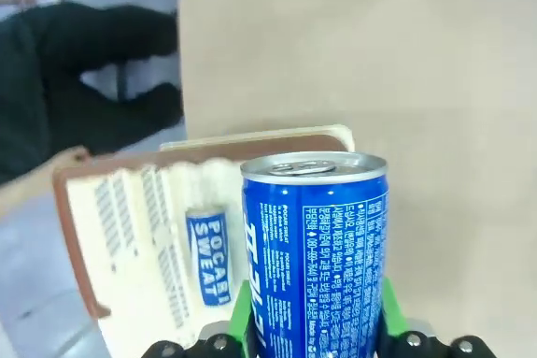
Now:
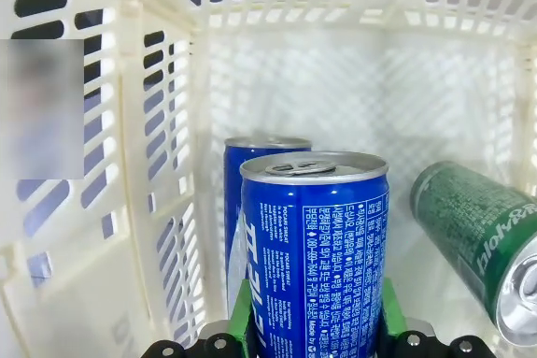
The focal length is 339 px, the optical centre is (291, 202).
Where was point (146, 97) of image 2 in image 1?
[147, 198]
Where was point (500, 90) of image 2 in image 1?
hidden
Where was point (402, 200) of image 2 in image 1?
hidden
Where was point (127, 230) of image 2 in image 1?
[144, 252]
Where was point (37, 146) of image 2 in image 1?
[111, 230]
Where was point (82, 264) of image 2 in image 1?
[128, 265]
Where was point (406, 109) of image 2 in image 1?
hidden
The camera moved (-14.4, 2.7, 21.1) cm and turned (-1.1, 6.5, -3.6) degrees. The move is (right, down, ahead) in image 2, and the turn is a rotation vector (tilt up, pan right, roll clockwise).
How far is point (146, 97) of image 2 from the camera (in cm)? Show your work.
In image 1: (147, 198)
Lens distortion: too large to triangulate
Depth by eye ≈ 14.9 cm
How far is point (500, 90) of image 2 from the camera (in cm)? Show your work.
In image 1: hidden, so can't triangulate
Depth by eye ≈ 19.5 cm
